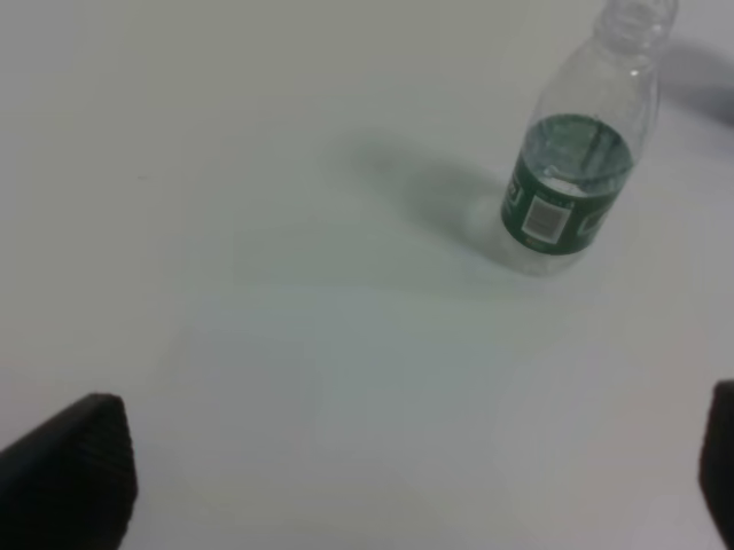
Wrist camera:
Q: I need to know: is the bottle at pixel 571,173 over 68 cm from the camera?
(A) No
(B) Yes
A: A
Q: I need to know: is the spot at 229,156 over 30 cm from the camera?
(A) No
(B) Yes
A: B
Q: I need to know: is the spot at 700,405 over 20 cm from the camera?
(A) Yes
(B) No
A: A
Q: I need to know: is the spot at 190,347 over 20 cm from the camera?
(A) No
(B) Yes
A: B
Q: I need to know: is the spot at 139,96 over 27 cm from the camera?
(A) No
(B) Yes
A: B
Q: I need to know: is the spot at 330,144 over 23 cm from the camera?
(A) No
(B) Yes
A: B
